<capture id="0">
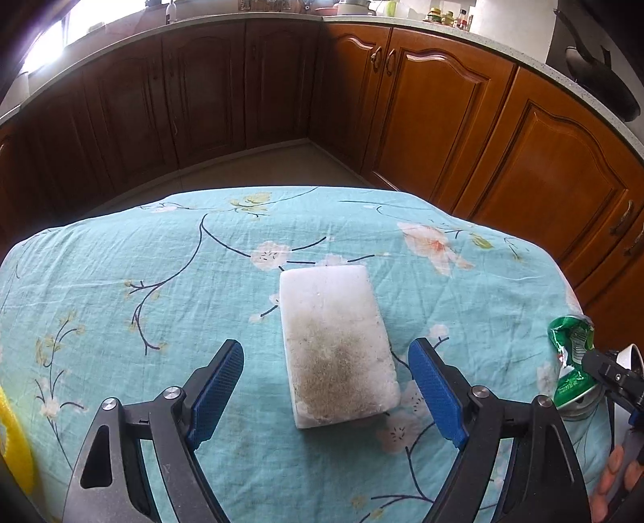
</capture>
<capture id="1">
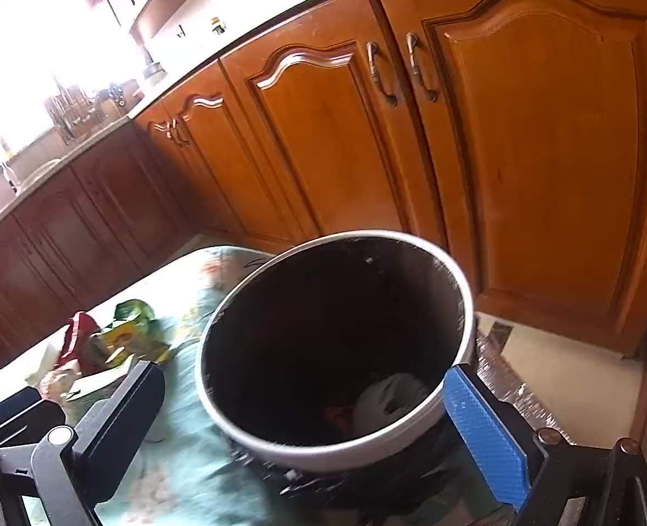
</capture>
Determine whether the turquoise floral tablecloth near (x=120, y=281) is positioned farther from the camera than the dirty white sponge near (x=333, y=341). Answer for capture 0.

yes

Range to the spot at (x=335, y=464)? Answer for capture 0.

about 9.3 centimeters

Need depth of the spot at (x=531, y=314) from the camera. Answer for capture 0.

about 15.5 centimeters

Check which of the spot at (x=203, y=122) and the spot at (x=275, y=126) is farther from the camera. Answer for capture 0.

the spot at (x=275, y=126)

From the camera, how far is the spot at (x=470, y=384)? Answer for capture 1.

about 9.3 centimeters

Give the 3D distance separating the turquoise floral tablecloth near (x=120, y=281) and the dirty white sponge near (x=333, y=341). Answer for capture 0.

about 15.4 centimeters

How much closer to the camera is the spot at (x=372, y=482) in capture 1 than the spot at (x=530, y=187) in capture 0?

29.3 centimeters

